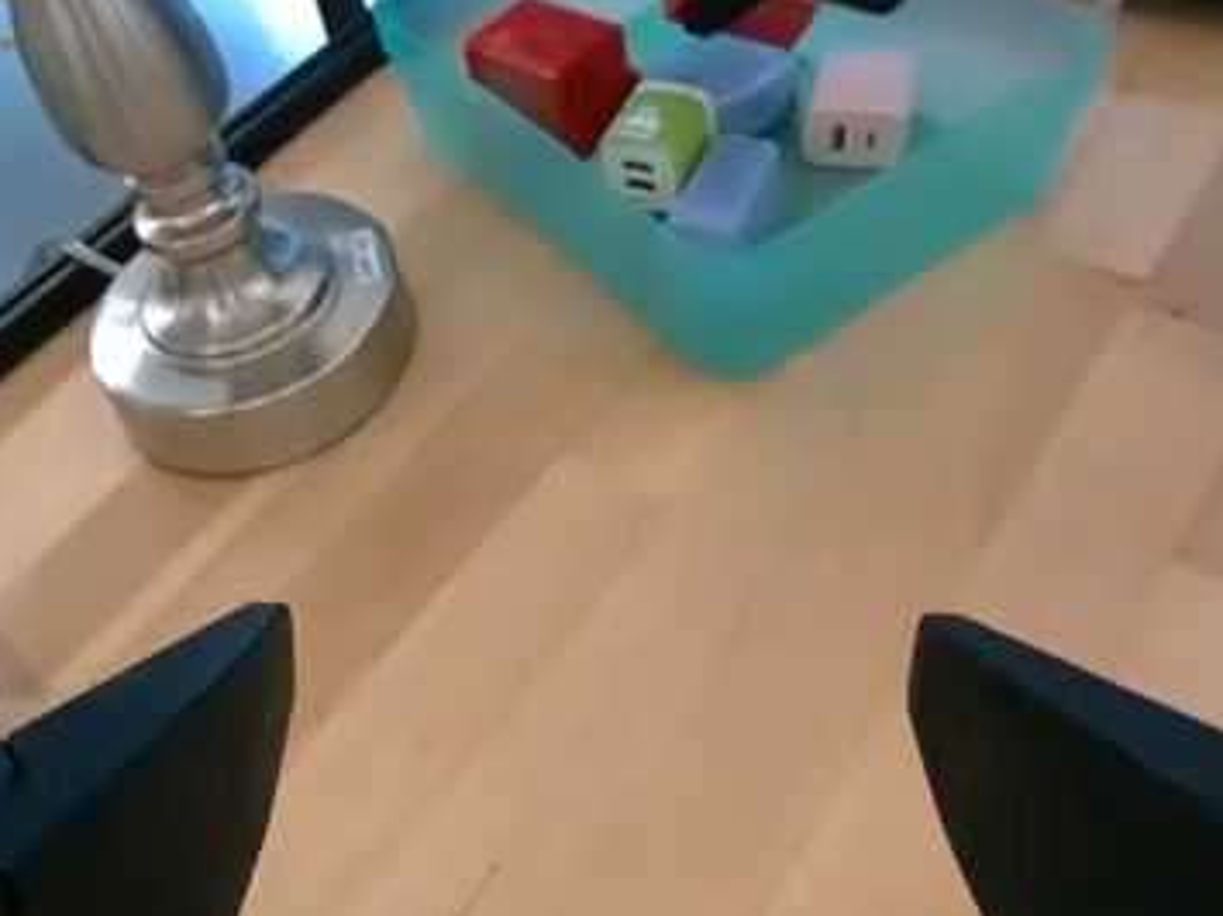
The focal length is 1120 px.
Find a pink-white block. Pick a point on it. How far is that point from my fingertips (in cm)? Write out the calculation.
Where the fingertips would meet: pixel (596, 657), depth ≈ 11.0 cm
Pink-white block: pixel (856, 108), depth ≈ 45.2 cm
Ahead = object depth − fingertip depth = 45.2 − 11.0 = 34.2 cm
Right of the fingertips ≈ 13.8 cm
Down from the fingertips ≈ -16.3 cm
Total distance = √(ahead² + right² + down²) = √(34.2² + 13.8² + (-16.3)²) = 40.3 cm
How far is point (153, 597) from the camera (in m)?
0.397
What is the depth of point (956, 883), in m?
0.288
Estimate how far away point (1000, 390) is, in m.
0.384
